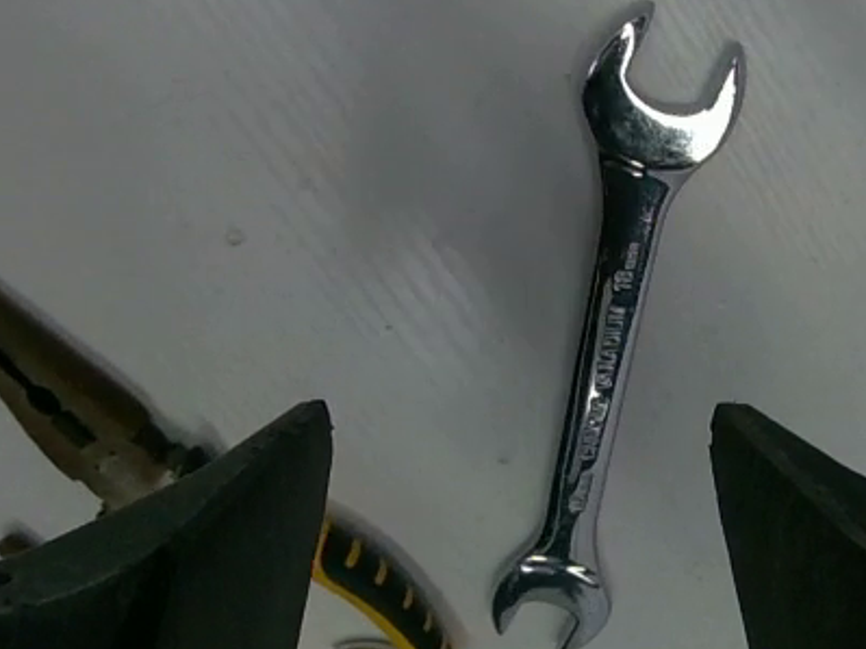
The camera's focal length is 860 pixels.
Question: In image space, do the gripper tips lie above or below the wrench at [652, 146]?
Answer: The gripper tips appear below the wrench at [652, 146] in the shot.

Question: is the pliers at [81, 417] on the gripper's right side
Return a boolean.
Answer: False

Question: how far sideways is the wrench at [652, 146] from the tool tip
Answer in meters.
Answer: Approximately 0.029 meters right.

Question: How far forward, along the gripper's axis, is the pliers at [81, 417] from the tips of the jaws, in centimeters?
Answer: 2.8 centimeters along the approach axis.

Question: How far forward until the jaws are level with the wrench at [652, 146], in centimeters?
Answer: 6.5 centimeters forward.

